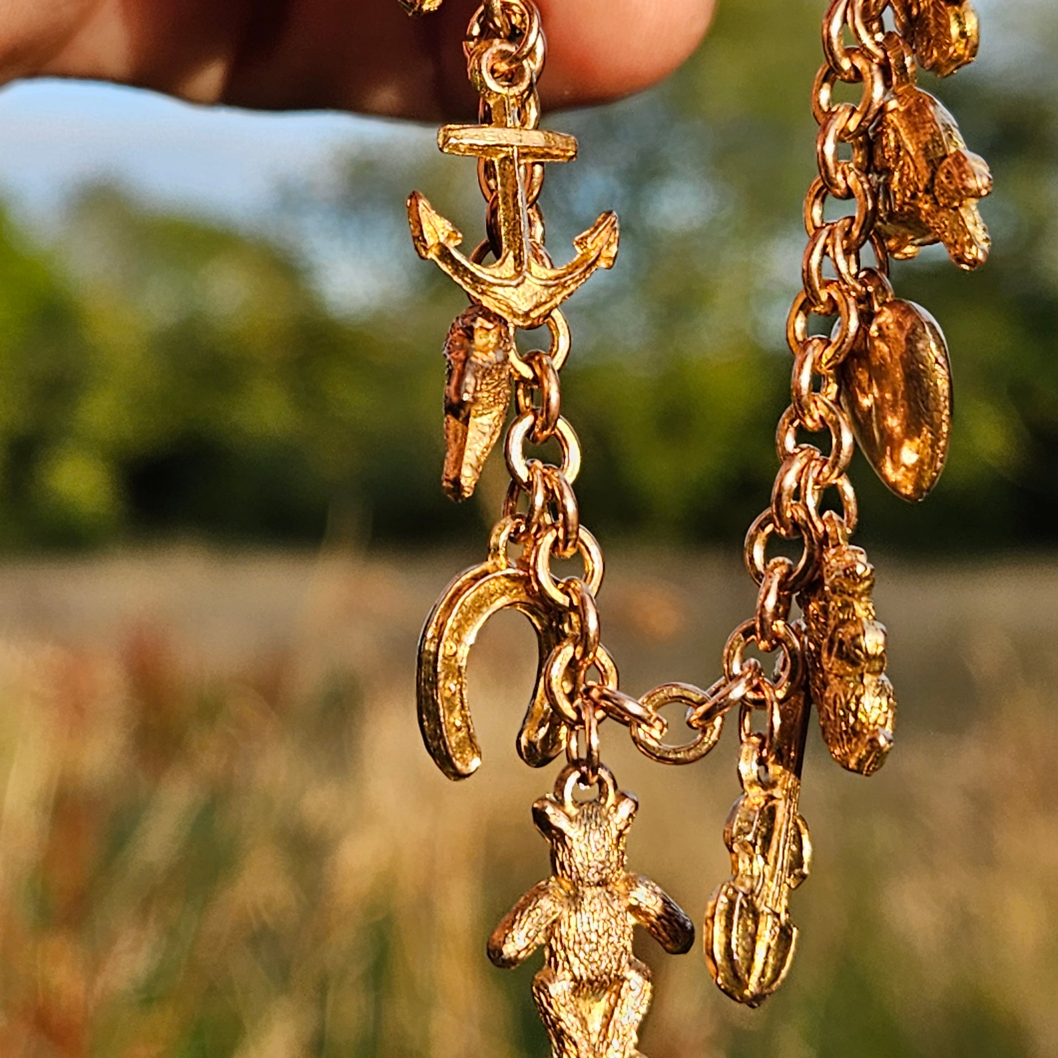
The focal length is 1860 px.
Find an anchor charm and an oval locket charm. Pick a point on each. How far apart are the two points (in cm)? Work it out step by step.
Anchor charm: pixel (517, 253), depth ≈ 12.0 cm
Oval locket charm: pixel (901, 398), depth ≈ 12.3 cm
Offset in the image plane ≈ 2.7 cm
Depth offset = 12.3 − 12.0 = 0.3 cm
Straight-line distance = √(offset in the image plane² + depth offset²) = √(2.7² + 0.3²) = 2.7 cm
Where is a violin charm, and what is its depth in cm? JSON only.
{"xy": [762, 862], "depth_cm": 12.2}
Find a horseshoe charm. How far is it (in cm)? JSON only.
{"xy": [455, 658], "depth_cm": 12.0}
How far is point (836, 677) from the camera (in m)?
0.119
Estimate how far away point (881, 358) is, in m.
0.124
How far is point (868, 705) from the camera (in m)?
0.118
